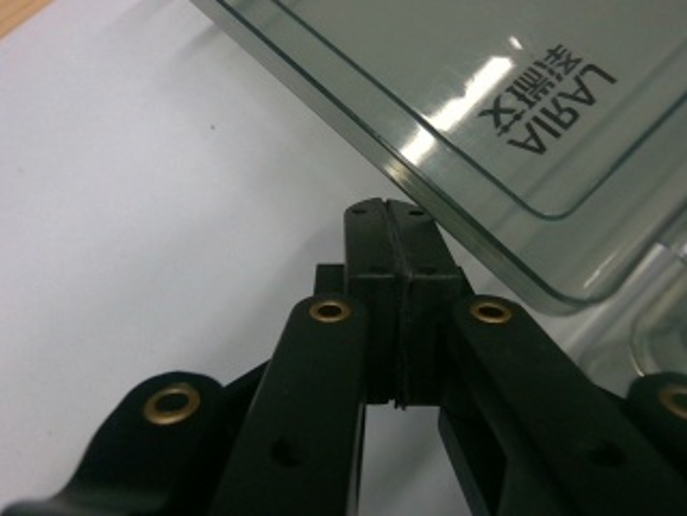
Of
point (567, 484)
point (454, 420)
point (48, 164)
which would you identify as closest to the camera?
point (567, 484)

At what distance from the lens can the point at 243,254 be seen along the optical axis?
0.12 m

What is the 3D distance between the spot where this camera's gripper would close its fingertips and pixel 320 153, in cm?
3.6

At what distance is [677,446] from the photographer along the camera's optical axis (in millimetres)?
53

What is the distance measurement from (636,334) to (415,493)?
58 mm

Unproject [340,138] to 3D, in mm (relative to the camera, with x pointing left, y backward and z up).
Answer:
(1, -124, 32)

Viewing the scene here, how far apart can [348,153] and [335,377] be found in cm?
7.3

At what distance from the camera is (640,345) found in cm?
9.8

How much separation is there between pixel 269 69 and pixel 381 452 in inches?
4.14

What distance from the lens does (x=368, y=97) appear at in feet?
0.40

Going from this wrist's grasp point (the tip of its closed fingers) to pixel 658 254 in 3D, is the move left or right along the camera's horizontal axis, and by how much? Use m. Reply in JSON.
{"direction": "right", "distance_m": 0.060}

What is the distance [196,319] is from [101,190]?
0.05 metres

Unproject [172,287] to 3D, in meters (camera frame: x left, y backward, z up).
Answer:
(0.042, -0.116, -0.007)

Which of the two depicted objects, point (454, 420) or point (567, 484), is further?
point (454, 420)

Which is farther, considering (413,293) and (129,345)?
(129,345)

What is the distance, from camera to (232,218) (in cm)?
12.0

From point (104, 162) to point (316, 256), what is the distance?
0.07 m

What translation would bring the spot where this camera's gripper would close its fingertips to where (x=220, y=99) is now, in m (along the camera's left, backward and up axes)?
(0.047, -0.021, 0.047)

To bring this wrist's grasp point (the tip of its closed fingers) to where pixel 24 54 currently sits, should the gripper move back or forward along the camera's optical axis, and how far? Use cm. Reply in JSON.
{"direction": "forward", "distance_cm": 3.3}

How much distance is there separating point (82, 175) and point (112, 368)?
0.06 metres

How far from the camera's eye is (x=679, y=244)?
103mm

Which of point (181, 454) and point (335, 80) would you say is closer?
point (181, 454)

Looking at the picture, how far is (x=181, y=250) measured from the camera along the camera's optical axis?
0.12 m

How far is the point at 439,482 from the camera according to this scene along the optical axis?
0.314 feet

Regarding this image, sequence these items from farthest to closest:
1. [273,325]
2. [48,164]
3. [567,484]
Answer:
[48,164] → [273,325] → [567,484]

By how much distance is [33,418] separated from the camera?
0.356 feet

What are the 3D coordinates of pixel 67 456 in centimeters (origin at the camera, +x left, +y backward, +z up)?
(6.2, -10.5, -4.5)
